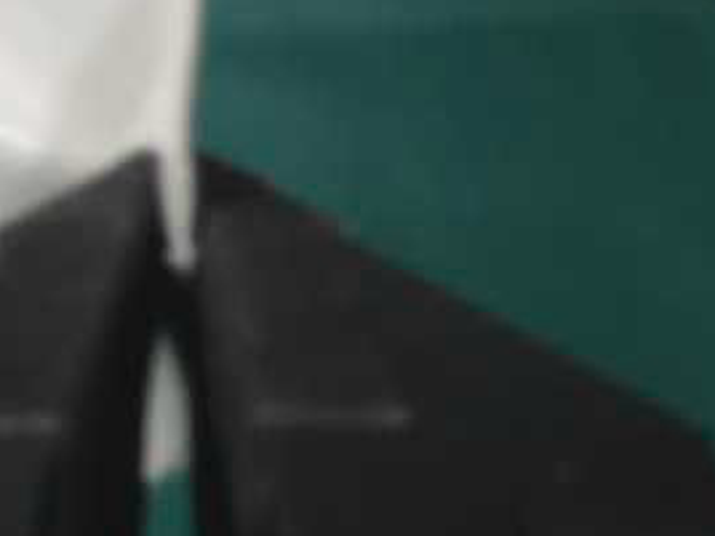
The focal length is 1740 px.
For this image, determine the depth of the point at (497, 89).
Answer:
32.8 cm.
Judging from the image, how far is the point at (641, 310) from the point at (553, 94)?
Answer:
5.1 cm.
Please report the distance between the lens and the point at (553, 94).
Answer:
33.0 cm.
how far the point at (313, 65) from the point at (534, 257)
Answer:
5.7 cm.
